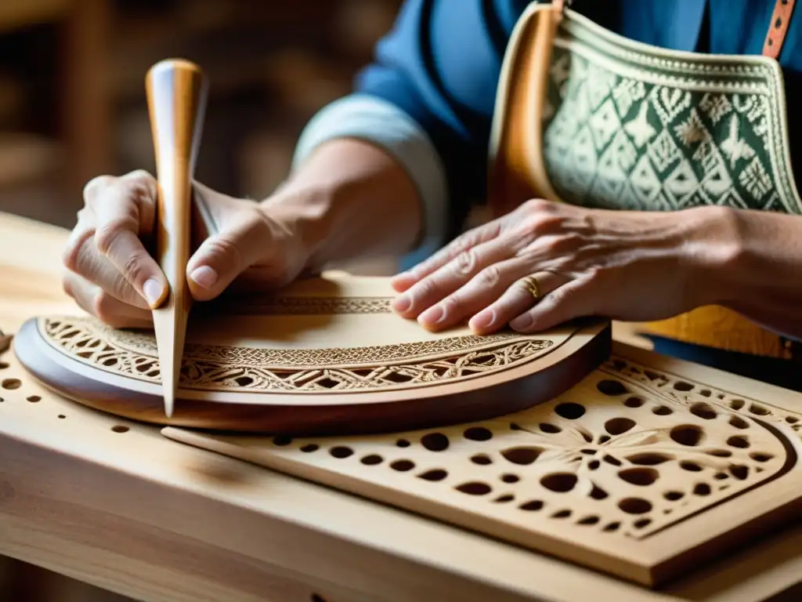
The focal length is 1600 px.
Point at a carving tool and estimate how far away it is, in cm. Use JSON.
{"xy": [174, 201], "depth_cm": 83.2}
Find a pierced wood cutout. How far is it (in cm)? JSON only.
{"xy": [311, 364], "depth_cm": 75.9}
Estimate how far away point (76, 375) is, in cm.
76.3
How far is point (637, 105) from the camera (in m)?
0.920
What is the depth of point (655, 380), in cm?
78.3
